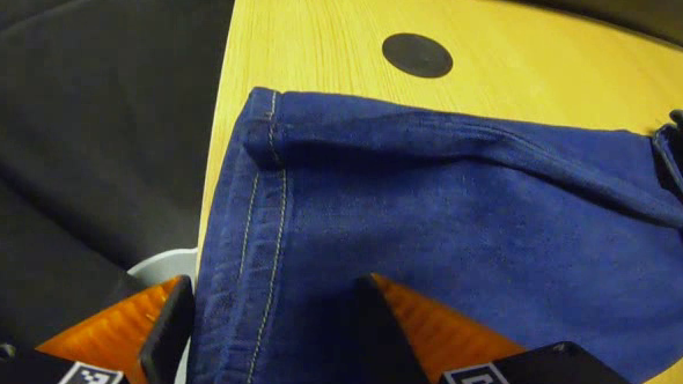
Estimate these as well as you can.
Operator: Is the cuffs at (x=245, y=259) more remote from the camera than the yellow wooden table at (x=331, y=28)? Yes or no?
Robot: no
Operator: Let me know the depth of the spot at pixel (x=270, y=236). Measure in cm.
Robot: around 15.3 centimeters
Operator: How far back from the lens is the spot at pixel (x=588, y=102) in cm?
Robot: around 26.5 centimeters
Operator: I'd like to know how much farther the spot at pixel (x=509, y=110) is than the spot at pixel (x=340, y=201) from where the camera is. Measure in cm.
Robot: around 7.3 centimeters
Operator: Okay, the spot at pixel (x=479, y=60) versus the spot at pixel (x=475, y=383): which one's closer to the camera?
Robot: the spot at pixel (x=475, y=383)
